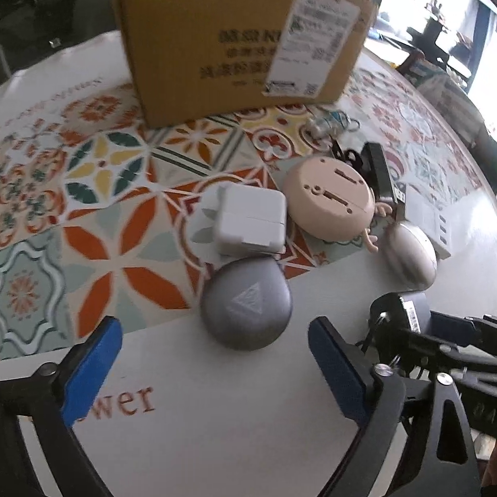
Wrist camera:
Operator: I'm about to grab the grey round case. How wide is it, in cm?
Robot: 5.2 centimetres
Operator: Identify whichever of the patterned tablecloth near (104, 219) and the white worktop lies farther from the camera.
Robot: the patterned tablecloth
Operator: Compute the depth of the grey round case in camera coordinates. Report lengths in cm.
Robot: 12.7 centimetres
